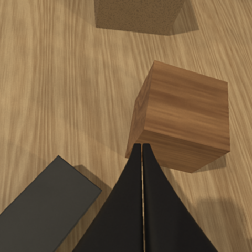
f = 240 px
Relative to the camera, the box at pixel (41,213) sits at a depth of 14.3 cm.
The spot at (28,167) sits 18.5 cm from the camera.
In camera coordinates, the block at pixel (181,117) has a depth of 16.3 cm.
Between the spot at (14,83) and the spot at (176,12), the one lying at greater depth is the spot at (176,12).
Along the camera's viewing axis, the spot at (196,20) is 30.4 cm out.
Comparing the spot at (172,106) with the spot at (62,75), the nearer to the camera is the spot at (172,106).
Measured point to point, the block at pixel (181,117) and the box at pixel (41,213) are 10.6 cm apart.
